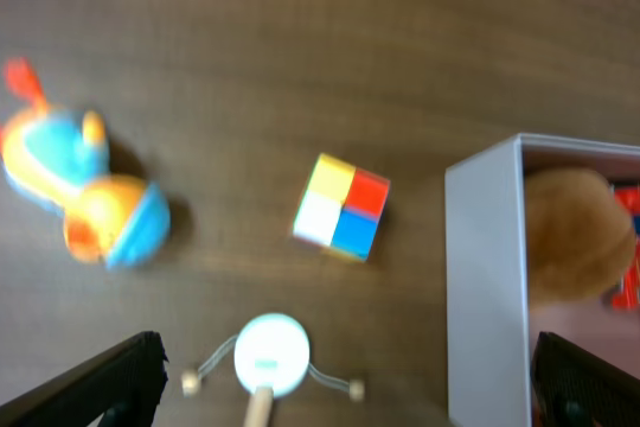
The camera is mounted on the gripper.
<question>The yellow-and-blue duck toy at (50, 146): which way does the brown plush toy at (580, 230) have to move to get there, right or left?</question>
<answer>left</answer>
<question>Would a person carrying the cube at (343, 203) over to the yellow-and-blue duck toy at (50, 146) have to move it toward the right or the left side of the photo?</question>
<answer>left</answer>
<question>To land on the brown plush toy at (580, 230), should the yellow-and-blue duck toy at (50, 146) move up or down on screen?</question>
<answer>down</answer>
